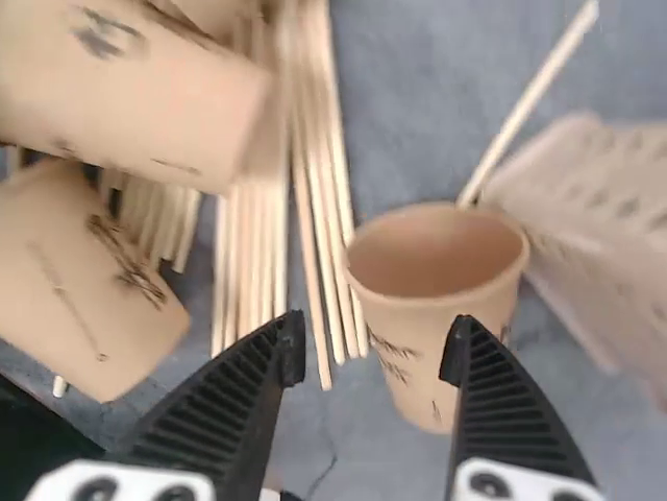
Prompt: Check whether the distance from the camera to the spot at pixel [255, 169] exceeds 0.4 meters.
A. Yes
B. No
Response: B. No

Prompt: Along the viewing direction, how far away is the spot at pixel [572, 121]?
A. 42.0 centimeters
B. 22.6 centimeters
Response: B. 22.6 centimeters

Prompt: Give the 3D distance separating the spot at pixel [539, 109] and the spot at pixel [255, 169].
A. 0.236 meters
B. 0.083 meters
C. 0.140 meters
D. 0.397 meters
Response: C. 0.140 meters

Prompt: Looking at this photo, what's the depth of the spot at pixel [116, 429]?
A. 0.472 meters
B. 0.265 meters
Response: B. 0.265 meters

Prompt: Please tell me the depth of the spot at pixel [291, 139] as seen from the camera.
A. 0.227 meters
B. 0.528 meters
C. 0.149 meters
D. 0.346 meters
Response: A. 0.227 meters

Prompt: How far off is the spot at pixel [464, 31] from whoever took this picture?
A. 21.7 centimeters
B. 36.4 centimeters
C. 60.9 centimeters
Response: A. 21.7 centimeters

